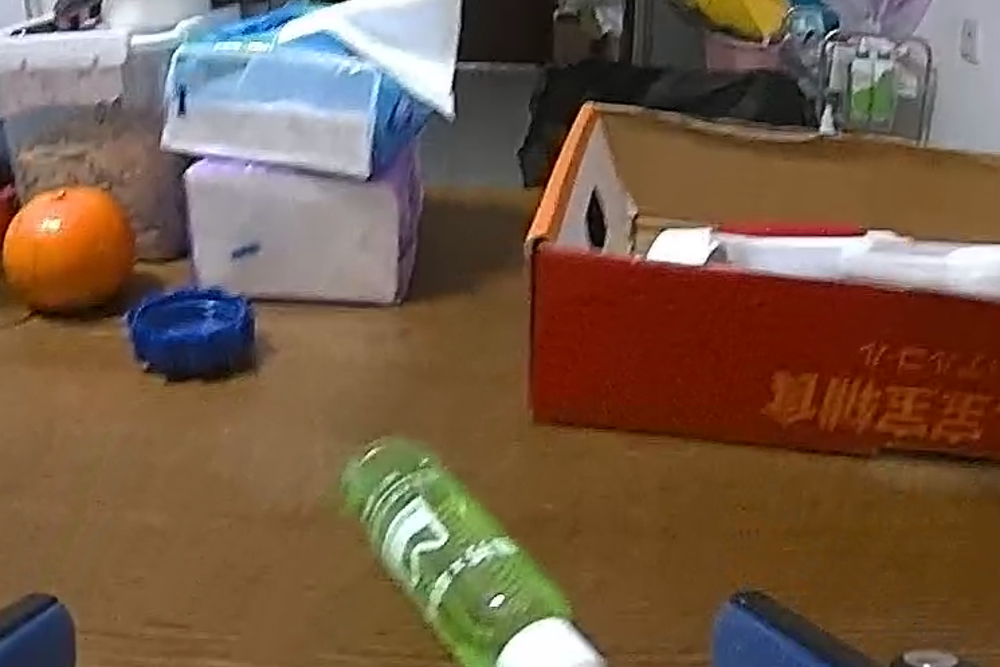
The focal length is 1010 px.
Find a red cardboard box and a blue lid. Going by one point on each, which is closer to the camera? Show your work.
Red cardboard box: at (913, 388), depth ≈ 32.3 cm
Blue lid: at (191, 330), depth ≈ 40.0 cm
Depths: 32.3 < 40.0
Closer to the camera: red cardboard box
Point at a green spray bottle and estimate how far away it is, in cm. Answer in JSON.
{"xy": [483, 596], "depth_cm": 24.7}
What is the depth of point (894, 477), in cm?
33.0
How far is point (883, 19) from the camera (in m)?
2.11
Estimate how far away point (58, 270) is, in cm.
44.6
